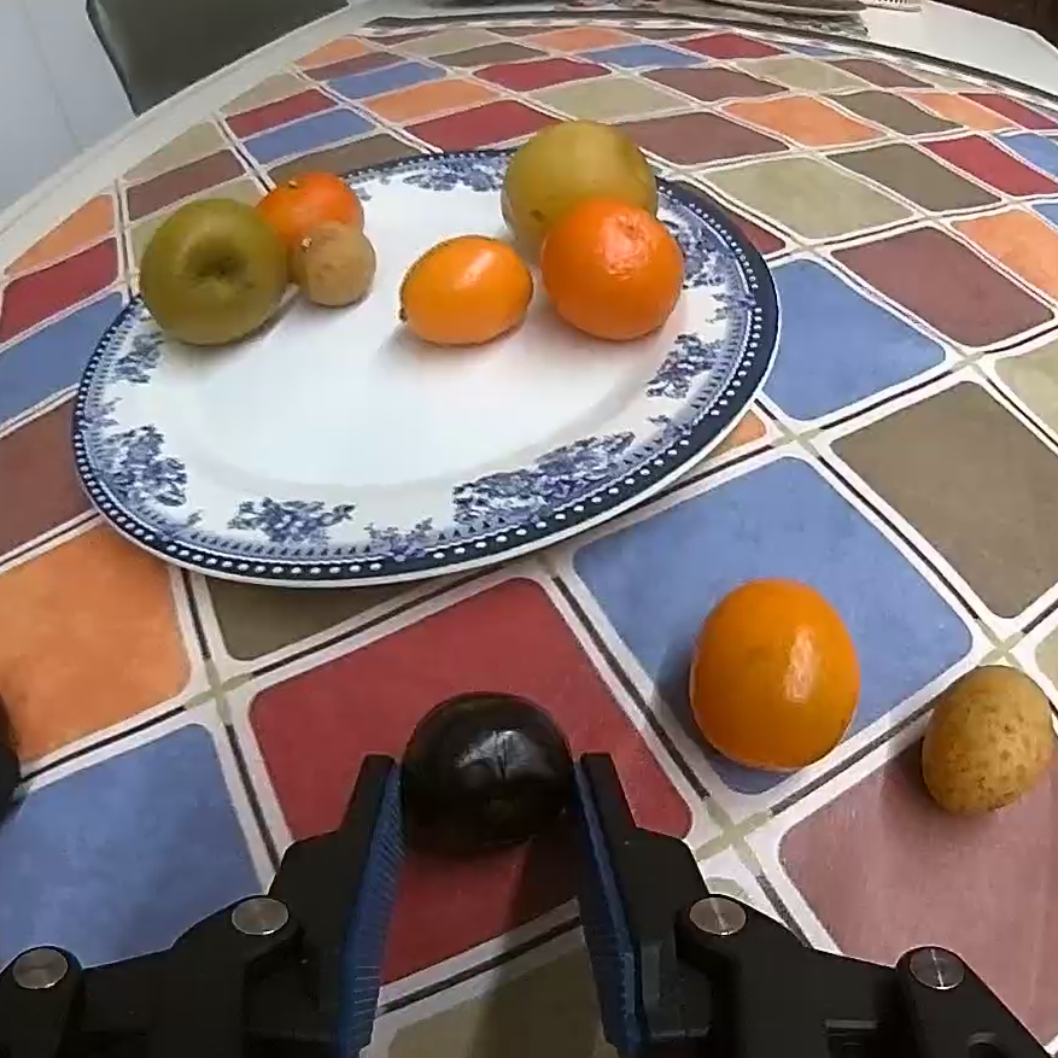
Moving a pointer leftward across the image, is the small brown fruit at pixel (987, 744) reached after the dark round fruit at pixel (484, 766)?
no
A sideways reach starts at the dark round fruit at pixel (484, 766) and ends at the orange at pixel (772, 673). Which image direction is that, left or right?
right
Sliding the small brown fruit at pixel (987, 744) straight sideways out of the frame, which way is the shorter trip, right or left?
right
